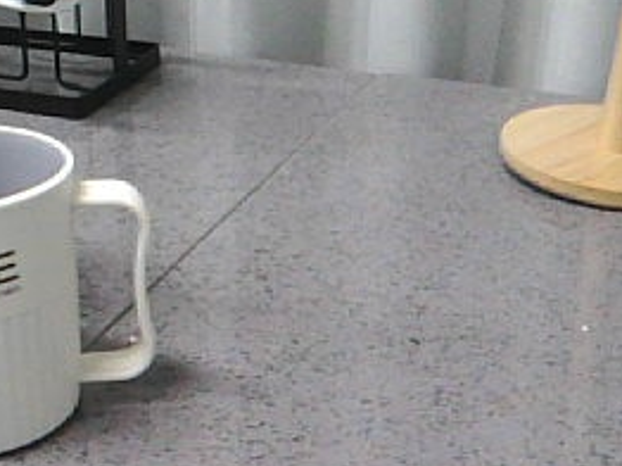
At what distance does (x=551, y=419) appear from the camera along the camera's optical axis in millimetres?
436

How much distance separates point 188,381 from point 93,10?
475mm

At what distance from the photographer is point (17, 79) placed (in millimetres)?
779

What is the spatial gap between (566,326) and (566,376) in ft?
0.134

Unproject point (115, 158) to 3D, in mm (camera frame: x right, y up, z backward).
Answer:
(-112, 43, -664)

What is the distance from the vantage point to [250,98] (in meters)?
0.768

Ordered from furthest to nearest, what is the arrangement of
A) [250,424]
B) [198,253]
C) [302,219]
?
[302,219]
[198,253]
[250,424]

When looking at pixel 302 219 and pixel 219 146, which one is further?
pixel 219 146

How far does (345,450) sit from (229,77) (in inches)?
17.46

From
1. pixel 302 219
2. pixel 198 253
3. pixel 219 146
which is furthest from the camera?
pixel 219 146

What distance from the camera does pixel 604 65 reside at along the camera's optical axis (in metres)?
0.785

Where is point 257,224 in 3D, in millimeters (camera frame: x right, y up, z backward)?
(-27, 4, -588)

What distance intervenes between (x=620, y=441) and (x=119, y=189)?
200 millimetres

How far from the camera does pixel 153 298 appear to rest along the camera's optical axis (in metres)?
0.511

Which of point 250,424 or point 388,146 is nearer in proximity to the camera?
point 250,424

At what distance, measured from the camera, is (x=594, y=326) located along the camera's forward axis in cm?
50.2

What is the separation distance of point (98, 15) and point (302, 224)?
34.6cm

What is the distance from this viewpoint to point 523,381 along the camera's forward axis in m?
0.460

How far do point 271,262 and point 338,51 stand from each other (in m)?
0.334

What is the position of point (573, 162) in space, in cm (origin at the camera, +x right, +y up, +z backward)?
(14.0, 3.7, -63.9)

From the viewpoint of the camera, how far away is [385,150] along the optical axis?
0.688 meters

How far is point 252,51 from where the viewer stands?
2.799 ft
